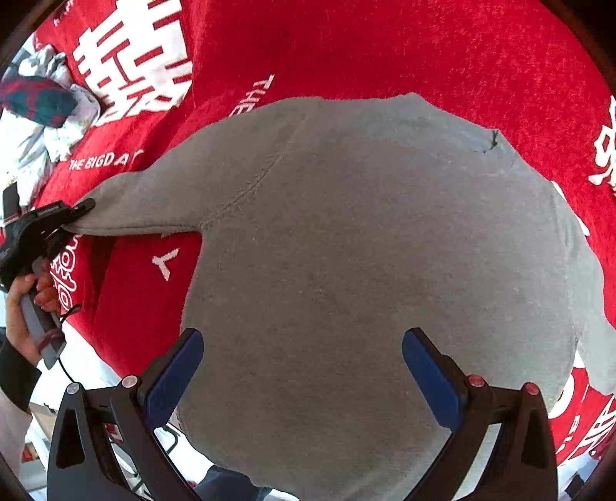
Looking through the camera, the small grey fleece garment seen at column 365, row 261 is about 178 mm away.
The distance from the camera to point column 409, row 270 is 172 mm.
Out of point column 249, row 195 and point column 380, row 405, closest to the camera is point column 380, row 405.
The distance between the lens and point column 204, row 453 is 156 mm.
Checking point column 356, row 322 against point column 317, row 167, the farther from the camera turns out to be point column 317, row 167.
